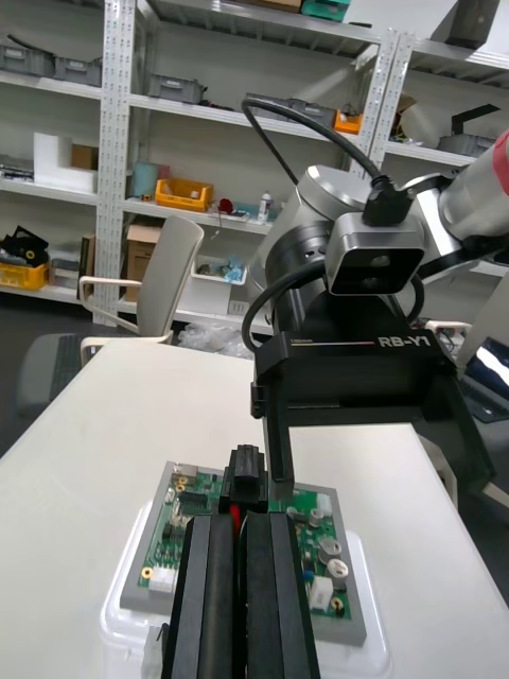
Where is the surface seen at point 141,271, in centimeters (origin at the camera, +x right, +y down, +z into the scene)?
(-70.4, -43.1, 267.9)

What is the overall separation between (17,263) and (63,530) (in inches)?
105.30

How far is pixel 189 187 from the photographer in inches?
109.12

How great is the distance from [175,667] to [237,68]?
315.8cm

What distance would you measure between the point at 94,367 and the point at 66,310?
2281mm

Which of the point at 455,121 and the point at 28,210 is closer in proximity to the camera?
the point at 455,121

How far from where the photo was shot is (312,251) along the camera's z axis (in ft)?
0.94

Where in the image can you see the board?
(186, 515)

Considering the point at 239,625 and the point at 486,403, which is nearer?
the point at 239,625

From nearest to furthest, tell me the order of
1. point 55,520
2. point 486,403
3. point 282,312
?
1. point 282,312
2. point 55,520
3. point 486,403

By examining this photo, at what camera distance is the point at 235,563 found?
96 mm

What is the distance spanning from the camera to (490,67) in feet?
7.43

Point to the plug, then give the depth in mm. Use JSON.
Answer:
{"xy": [246, 472], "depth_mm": 121}

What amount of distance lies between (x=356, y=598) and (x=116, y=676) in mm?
223

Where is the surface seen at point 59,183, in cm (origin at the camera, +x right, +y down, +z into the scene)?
(-120.5, -97.9, 260.5)

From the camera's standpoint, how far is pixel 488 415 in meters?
1.55

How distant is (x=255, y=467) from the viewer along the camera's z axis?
125mm

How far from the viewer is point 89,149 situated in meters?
2.71

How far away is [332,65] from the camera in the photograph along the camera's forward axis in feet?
8.62
